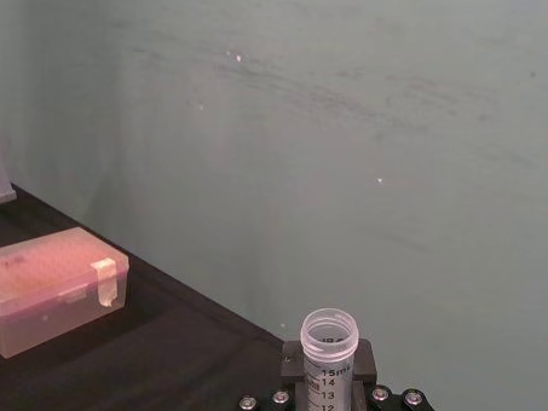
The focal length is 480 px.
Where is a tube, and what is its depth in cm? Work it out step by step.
Location: (327, 374)
Edge pixels: (305, 380), (352, 380)
Size in the image = 352 - 305 = 47 px
Physical size: about 1.4 cm
Distance from the camera = focal length * physical size / size in the image = 480 * 1.4 / 47 = 14.3 cm
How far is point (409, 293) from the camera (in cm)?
76.8
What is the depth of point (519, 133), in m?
0.622
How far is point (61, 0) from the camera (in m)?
1.059
